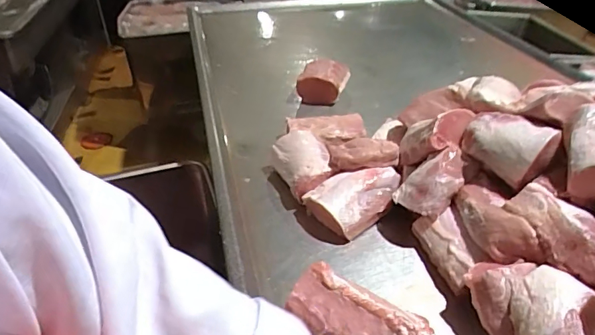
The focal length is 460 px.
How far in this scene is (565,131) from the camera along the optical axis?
2.400 feet

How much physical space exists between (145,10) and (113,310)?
262.5 centimetres

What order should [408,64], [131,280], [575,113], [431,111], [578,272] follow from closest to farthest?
[131,280] < [578,272] < [575,113] < [431,111] < [408,64]

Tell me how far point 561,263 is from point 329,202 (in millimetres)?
380

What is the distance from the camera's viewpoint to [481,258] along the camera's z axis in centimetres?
69.4

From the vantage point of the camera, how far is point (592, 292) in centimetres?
57.1

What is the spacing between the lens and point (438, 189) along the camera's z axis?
782mm

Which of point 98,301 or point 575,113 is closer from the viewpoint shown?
point 98,301

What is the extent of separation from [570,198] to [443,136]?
0.746 feet

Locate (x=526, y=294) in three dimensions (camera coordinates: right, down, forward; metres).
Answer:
(0.295, 0.163, 0.592)

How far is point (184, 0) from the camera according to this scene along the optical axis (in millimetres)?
2689

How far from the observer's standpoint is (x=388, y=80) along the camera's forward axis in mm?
1411

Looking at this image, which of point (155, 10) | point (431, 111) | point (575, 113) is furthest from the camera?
point (155, 10)

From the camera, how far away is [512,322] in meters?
0.600

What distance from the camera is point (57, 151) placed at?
0.922 ft

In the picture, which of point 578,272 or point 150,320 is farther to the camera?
point 578,272

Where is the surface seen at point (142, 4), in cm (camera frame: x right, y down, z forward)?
(-87.3, -91.8, 258.8)

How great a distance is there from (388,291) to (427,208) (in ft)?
0.510

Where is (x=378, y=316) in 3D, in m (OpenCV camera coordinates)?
(0.110, 0.202, 0.624)

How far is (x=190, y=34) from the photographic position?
2203mm

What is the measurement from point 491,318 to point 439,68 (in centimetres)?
97.8

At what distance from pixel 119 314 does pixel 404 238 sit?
633mm

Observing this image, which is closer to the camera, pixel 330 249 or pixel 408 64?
pixel 330 249
